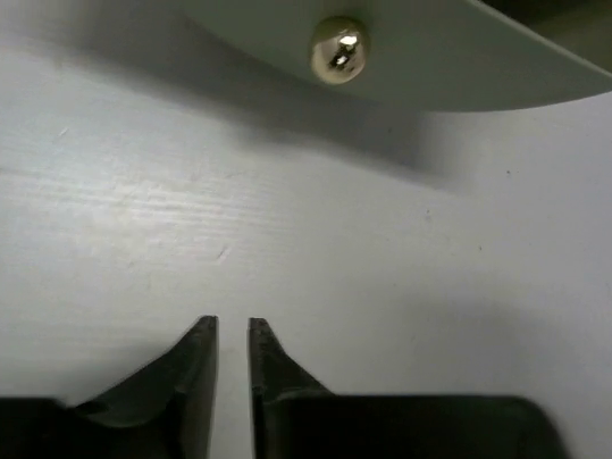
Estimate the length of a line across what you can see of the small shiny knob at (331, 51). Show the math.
Actual size ~ 2.1 cm
Edge pixels: (311, 51), (368, 51)
Apparent size = 368 - 311 = 57 px
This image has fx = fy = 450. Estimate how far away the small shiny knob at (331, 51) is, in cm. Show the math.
Depth = focal length * actual size / apparent size = 450 * 2.1 / 57 = 16.6 cm
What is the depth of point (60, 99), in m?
0.188
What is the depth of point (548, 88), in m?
0.174
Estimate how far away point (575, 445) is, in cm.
28.0
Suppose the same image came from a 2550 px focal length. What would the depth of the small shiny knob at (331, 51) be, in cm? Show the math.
Depth = focal length * actual size / apparent size = 2550 * 2.1 / 57 = 93.9 cm
